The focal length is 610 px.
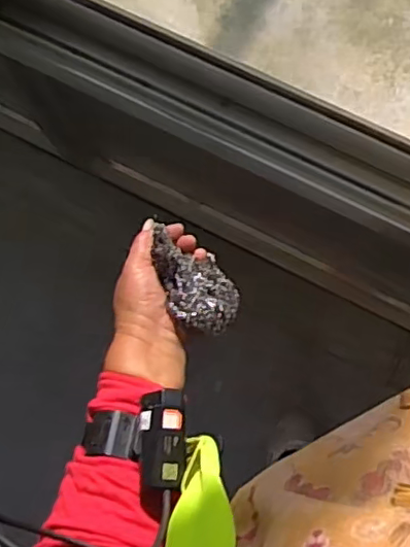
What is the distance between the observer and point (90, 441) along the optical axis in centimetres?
46.8

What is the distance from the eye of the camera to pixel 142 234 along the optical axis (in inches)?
21.52

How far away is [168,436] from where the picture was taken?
43.5 cm

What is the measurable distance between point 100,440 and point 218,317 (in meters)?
0.15

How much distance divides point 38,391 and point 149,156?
0.69 meters

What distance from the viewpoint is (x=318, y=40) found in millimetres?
1438

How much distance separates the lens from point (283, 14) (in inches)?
56.60

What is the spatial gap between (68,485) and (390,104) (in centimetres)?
120.8

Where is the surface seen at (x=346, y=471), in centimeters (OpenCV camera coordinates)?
(6.6, 9.2, 28.5)

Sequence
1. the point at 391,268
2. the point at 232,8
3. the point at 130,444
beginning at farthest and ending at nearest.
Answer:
the point at 232,8 > the point at 391,268 > the point at 130,444

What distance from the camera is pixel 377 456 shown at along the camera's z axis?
0.28 m

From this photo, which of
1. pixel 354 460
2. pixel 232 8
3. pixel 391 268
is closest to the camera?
pixel 354 460

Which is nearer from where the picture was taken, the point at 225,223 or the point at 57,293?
the point at 225,223

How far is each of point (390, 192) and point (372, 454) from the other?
530 millimetres

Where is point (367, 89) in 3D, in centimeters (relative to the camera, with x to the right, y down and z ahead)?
(36.7, -41.8, 140.3)

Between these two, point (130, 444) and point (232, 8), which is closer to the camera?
point (130, 444)

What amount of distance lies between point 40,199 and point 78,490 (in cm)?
131.3

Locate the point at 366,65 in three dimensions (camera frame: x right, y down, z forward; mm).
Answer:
(369, -477, 1420)

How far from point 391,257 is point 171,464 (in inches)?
36.86

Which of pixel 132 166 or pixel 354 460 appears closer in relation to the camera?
pixel 354 460

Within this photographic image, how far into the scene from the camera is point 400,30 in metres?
1.43

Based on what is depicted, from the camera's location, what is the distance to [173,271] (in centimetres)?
52.5

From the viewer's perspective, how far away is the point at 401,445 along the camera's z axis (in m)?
0.29
